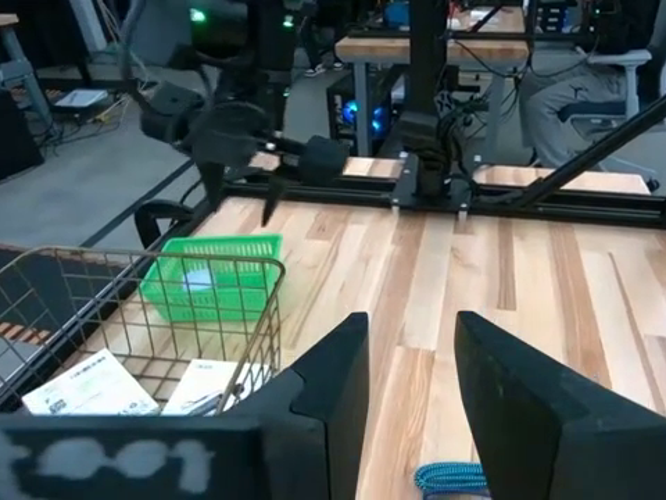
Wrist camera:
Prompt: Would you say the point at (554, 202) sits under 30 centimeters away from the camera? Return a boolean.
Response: False

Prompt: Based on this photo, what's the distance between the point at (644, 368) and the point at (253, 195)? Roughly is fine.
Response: 64 centimeters

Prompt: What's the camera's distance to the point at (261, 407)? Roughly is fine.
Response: 6 centimeters

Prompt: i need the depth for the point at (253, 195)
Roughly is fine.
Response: 82 centimeters

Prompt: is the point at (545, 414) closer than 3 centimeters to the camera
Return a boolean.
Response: False

